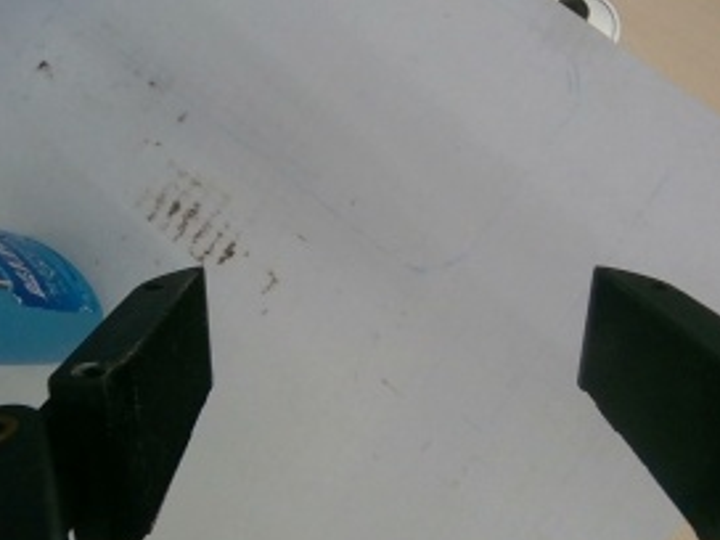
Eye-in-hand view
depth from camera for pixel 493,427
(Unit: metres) That's 0.346 metres.
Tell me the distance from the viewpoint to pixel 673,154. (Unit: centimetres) I'd estimate 37.2 centimetres.
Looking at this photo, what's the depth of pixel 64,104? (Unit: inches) The camera is 14.7 inches from pixel 64,104.
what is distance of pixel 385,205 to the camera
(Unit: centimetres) I'd estimate 36.4 centimetres.
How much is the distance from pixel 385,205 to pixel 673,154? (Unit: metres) Around 0.188 metres, point to point.
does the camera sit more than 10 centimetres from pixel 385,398 yes
